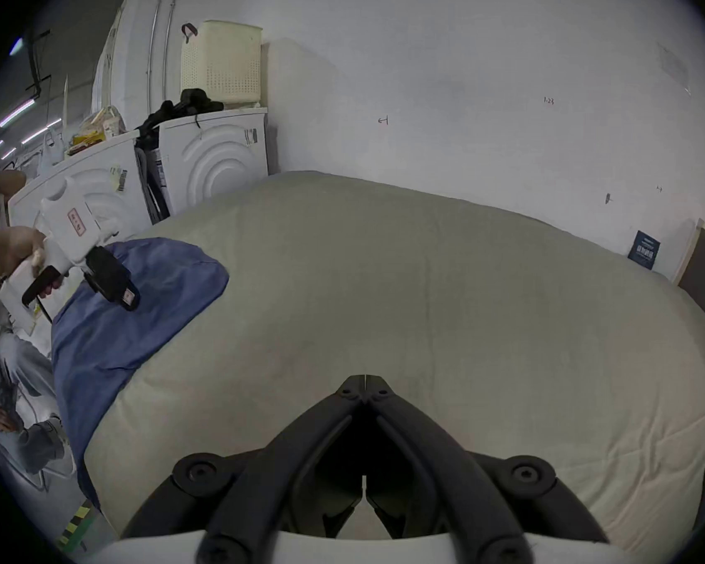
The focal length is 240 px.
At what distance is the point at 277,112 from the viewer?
3.386ft

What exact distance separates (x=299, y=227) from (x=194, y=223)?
334 millimetres

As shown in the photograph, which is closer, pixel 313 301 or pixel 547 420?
pixel 547 420

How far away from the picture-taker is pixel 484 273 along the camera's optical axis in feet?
1.246

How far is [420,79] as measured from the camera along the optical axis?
66.0 cm

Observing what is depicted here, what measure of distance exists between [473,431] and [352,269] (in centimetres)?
28.8

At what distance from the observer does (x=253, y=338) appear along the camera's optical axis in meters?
0.270

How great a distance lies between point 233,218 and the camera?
57.1cm

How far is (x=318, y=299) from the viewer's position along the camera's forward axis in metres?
0.327

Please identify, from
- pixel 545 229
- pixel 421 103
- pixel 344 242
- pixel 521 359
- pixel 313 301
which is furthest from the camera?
pixel 421 103

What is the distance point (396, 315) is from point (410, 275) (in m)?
0.095

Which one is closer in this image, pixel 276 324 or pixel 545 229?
pixel 276 324

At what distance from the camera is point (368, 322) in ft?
0.965

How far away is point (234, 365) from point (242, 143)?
3.483ft

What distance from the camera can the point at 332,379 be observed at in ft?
0.762

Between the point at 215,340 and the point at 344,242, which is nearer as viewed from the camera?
the point at 215,340

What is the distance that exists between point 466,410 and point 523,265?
36.3 cm

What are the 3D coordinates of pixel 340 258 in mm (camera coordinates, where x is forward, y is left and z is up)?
(414, 21, 42)

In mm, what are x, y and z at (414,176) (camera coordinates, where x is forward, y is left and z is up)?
(903, -256, 440)

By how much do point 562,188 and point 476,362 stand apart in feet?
2.825

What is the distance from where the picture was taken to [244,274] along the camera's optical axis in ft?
1.228

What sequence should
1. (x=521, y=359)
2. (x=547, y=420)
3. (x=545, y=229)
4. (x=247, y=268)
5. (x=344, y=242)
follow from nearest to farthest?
(x=547, y=420), (x=521, y=359), (x=247, y=268), (x=344, y=242), (x=545, y=229)

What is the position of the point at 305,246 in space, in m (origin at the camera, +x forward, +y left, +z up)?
(0.447, 0.092, 0.067)
